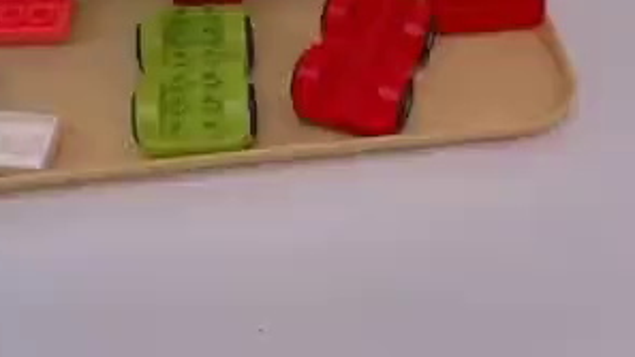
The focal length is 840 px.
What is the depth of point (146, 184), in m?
0.421
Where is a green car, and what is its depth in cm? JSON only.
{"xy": [193, 107], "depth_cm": 42.4}
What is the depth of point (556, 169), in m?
0.435
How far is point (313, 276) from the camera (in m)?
0.391
